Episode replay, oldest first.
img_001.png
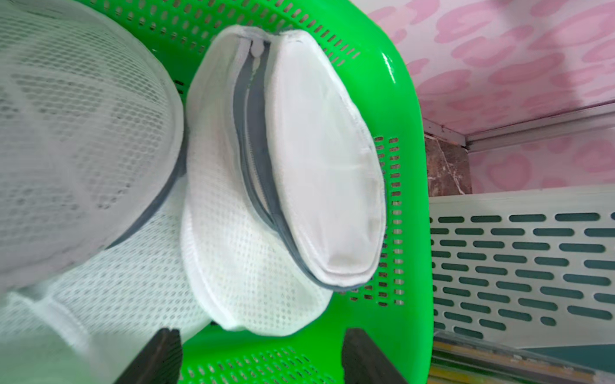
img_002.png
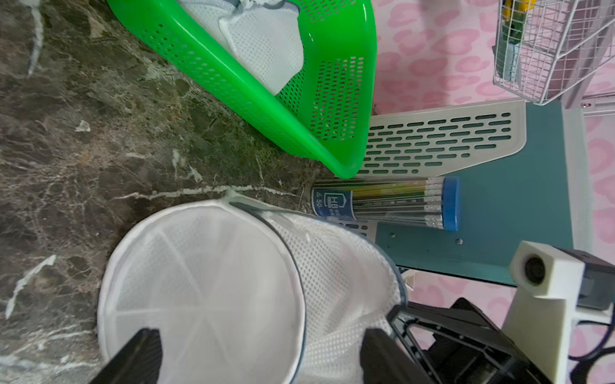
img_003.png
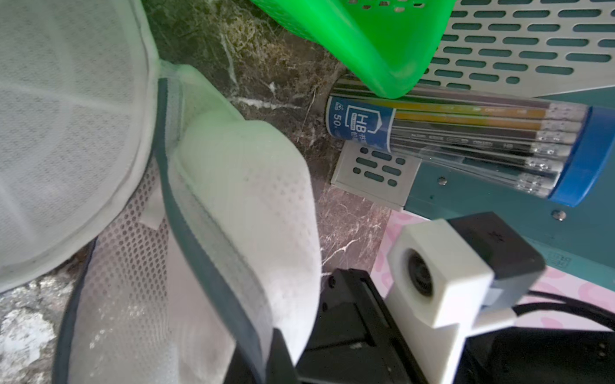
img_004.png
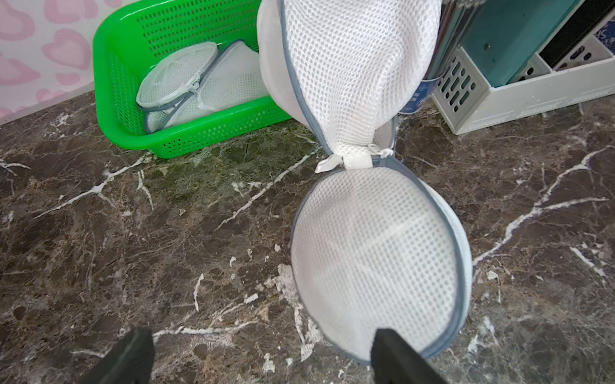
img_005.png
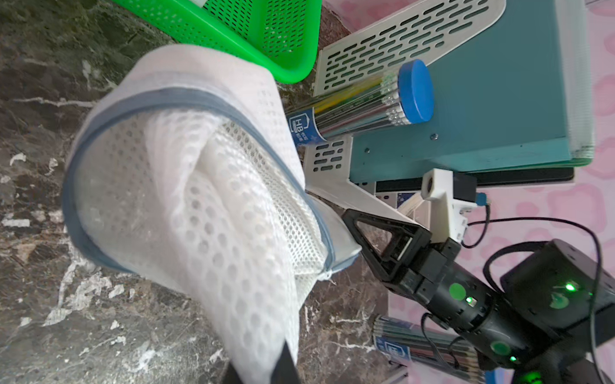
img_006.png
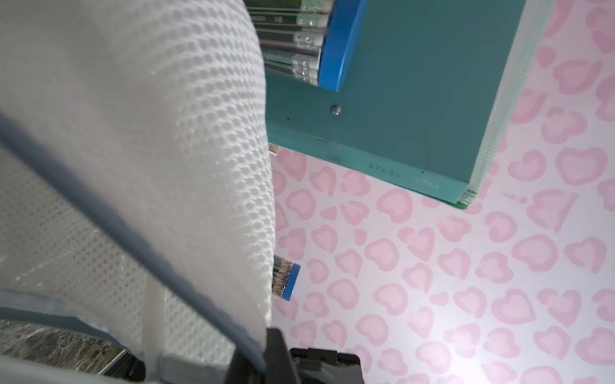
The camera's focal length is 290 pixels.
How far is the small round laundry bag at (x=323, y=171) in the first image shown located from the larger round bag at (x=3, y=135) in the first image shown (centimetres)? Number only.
15.5
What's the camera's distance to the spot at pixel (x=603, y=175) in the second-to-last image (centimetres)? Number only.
61.0
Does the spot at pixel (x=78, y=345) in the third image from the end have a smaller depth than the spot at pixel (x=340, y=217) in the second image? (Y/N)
Y
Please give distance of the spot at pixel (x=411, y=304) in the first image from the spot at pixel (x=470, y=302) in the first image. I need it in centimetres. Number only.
13.3
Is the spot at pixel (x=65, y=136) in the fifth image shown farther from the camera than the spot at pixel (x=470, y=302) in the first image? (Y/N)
N
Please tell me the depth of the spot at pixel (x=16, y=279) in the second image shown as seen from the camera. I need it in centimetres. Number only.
16.5
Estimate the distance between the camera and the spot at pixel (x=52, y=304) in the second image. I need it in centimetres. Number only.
18.3
